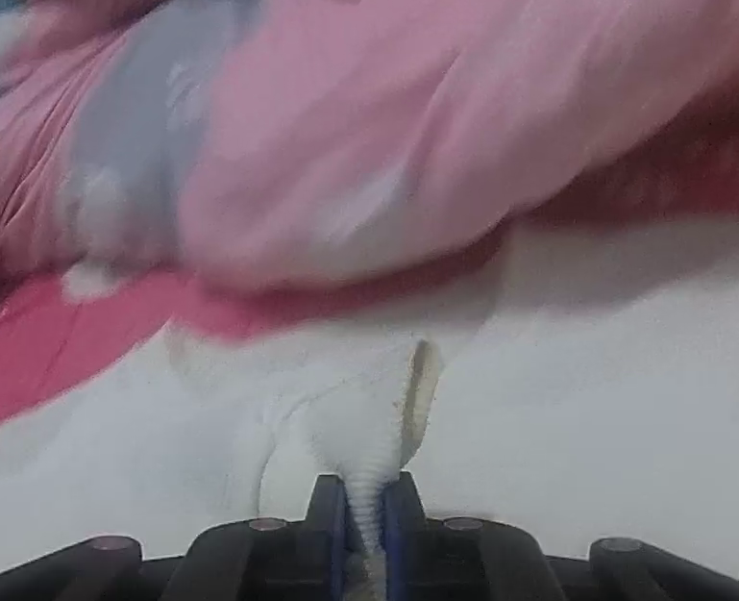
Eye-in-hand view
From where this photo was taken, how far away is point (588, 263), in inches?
11.1

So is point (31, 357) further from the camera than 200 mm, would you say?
yes

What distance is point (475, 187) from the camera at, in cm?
25.1

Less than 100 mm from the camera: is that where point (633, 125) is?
no

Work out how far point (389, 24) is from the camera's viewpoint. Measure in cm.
29.2

